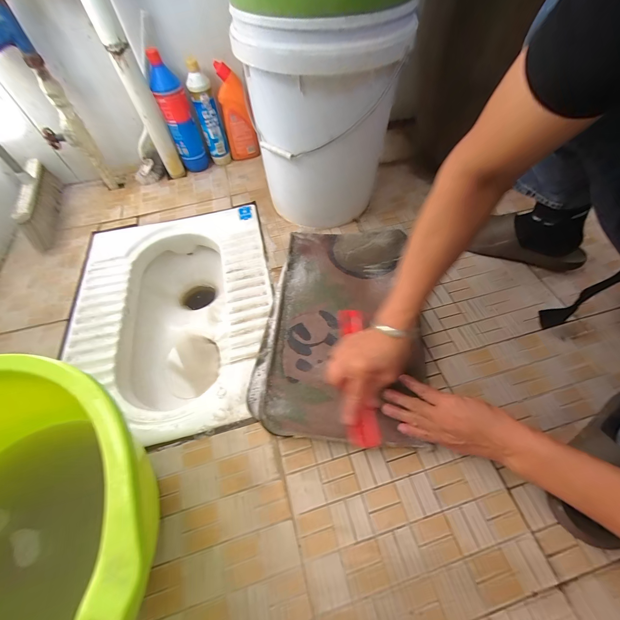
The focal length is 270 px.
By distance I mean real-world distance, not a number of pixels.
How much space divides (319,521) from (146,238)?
2.330 ft

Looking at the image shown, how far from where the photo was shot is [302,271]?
1.876 feet

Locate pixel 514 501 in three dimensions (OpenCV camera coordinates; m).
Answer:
(0.276, 0.258, 0.362)

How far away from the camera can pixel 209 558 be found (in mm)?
342

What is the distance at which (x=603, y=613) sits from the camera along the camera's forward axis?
0.990ft

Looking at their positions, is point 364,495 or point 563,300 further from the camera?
point 563,300

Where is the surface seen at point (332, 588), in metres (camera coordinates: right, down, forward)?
(0.028, 0.340, 0.327)

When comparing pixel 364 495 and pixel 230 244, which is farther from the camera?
pixel 230 244

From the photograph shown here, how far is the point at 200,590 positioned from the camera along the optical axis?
325 millimetres

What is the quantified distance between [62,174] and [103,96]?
0.849 ft

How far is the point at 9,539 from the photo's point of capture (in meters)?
0.316

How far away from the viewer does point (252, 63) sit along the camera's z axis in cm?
38.6

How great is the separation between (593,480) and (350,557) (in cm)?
28.2

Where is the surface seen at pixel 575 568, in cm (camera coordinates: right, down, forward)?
(32.0, 31.1, 32.3)

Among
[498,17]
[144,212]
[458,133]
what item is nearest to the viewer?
[498,17]

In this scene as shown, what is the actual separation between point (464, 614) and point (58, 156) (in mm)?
1195

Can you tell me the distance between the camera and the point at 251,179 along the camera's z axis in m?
0.778

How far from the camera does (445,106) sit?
1.773ft

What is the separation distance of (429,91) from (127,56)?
2.063 ft

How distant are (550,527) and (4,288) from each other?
1.044m

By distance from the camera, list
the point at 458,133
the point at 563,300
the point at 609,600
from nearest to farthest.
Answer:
the point at 609,600 < the point at 563,300 < the point at 458,133

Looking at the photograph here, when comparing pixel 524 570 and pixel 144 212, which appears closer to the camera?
pixel 524 570

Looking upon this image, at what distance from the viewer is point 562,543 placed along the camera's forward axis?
0.336m
